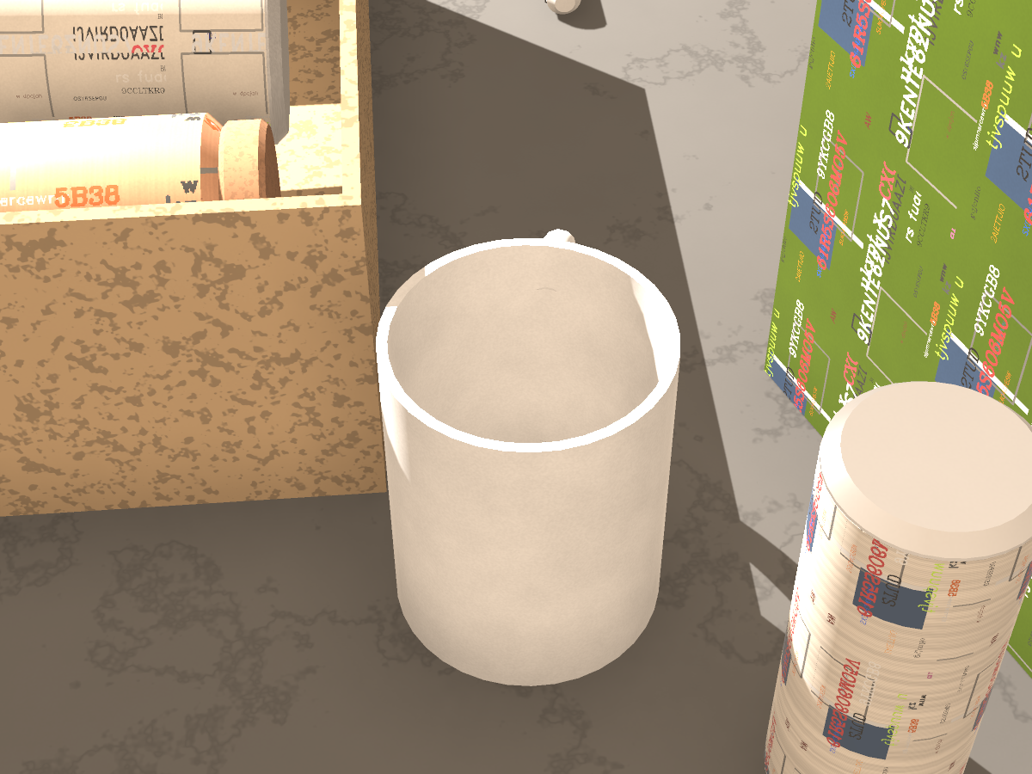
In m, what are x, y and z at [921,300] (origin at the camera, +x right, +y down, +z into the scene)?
(0.115, -0.024, 0.486)

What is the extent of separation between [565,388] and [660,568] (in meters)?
0.06

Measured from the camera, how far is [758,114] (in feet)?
2.26

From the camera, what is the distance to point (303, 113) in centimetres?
68.7

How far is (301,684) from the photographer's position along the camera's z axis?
50.2cm

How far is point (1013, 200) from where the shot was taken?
433mm

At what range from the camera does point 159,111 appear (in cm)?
58.6

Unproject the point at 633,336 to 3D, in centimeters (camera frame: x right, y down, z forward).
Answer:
(3.3, -1.4, 48.6)

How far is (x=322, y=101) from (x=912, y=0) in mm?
308

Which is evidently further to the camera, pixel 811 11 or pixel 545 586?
pixel 811 11

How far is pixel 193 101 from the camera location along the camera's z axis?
0.58 metres

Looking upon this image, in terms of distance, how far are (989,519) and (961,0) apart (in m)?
0.14

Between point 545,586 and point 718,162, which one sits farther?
point 718,162

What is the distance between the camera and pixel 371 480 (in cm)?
54.8

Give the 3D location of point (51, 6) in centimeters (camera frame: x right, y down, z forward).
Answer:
(-15.4, -12.6, 57.0)

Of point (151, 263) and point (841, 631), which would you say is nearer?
point (841, 631)

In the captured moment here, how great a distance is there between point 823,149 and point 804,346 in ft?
0.25

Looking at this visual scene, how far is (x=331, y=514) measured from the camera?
21.51 inches

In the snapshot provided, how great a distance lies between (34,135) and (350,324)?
0.14m

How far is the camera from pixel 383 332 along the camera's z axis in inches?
18.01

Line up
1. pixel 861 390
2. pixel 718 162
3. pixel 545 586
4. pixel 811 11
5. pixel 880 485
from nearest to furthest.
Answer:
pixel 880 485 → pixel 545 586 → pixel 861 390 → pixel 718 162 → pixel 811 11

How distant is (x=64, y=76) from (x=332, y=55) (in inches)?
6.38

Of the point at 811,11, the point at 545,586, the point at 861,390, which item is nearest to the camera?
the point at 545,586
